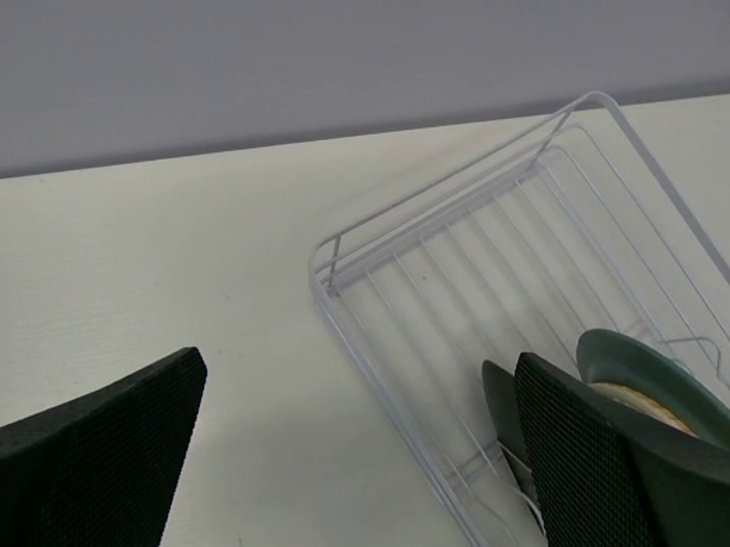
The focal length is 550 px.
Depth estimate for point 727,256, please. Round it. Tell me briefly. Approximately 23 inches.
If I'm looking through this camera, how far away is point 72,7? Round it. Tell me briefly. It's about 12 inches away.
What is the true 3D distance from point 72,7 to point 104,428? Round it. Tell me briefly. About 11 inches.
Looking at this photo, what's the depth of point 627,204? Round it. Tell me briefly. Its depth is about 22 inches.
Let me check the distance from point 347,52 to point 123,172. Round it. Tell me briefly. approx 8 inches
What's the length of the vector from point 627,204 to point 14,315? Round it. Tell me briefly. Best guess: 22 inches.
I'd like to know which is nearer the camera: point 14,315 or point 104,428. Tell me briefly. That would be point 104,428.
